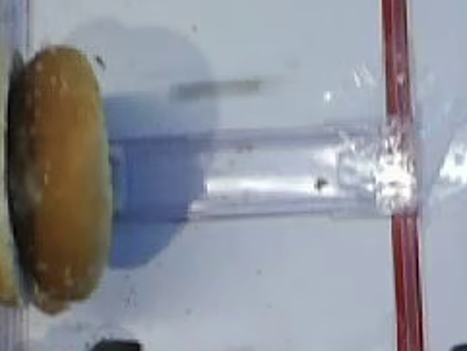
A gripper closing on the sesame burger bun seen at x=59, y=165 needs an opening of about 3.4 cm.
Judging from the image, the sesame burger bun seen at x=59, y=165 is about 9.2 cm long.
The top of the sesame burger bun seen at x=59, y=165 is 8.1 cm above the work surface.
